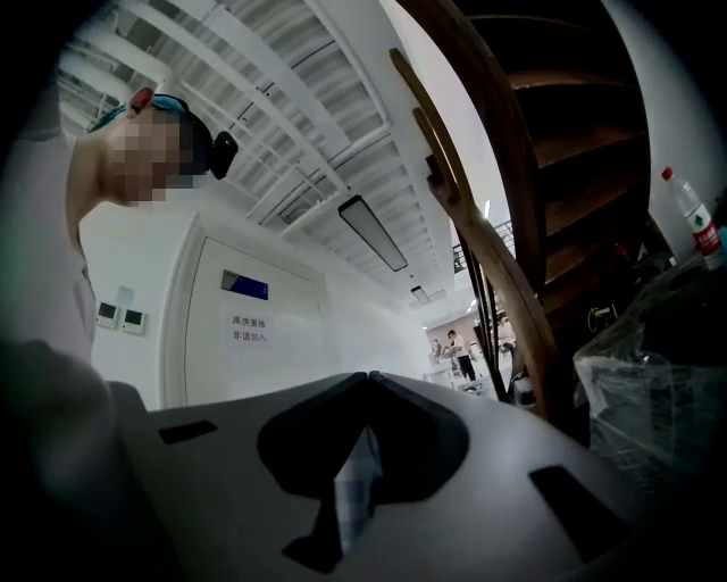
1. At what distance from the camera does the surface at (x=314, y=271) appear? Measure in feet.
4.9 ft
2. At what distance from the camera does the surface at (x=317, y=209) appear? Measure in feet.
3.7 ft
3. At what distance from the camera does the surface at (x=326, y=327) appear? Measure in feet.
4.3 ft
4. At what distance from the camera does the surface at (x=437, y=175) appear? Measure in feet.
3.5 ft
